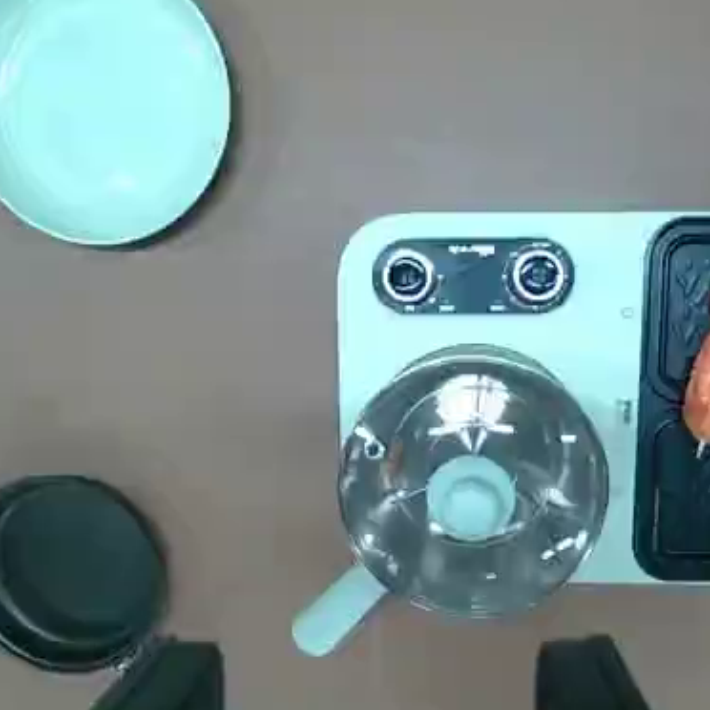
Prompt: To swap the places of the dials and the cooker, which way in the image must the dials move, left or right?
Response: right

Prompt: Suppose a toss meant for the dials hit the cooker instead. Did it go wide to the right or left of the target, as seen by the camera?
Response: right

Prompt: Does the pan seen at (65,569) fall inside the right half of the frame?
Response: no

